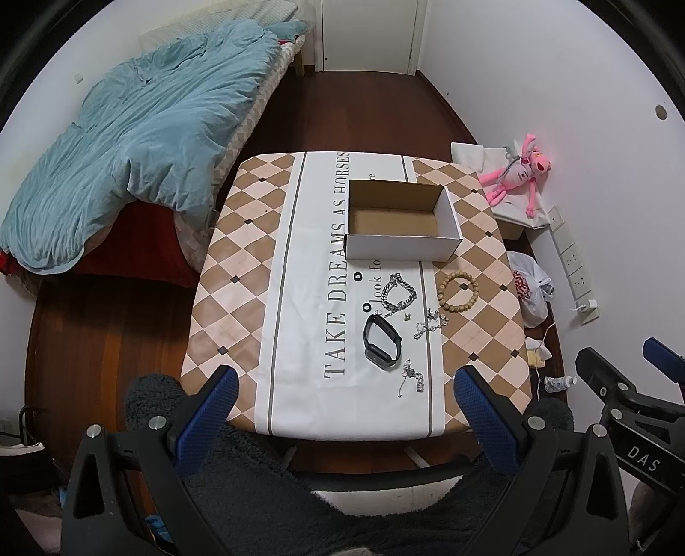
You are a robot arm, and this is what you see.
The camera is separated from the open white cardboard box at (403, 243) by thirty-nine centimetres.
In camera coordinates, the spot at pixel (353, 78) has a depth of one hundred seventy-one centimetres.
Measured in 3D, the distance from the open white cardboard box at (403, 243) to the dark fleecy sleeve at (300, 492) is thirty-nine centimetres.
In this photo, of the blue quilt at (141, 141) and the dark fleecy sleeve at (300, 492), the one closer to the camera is the dark fleecy sleeve.
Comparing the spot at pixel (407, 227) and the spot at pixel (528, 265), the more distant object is the spot at pixel (528, 265).
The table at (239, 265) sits forty-two centimetres from the camera.
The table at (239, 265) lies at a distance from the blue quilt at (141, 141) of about thirty-seven centimetres.
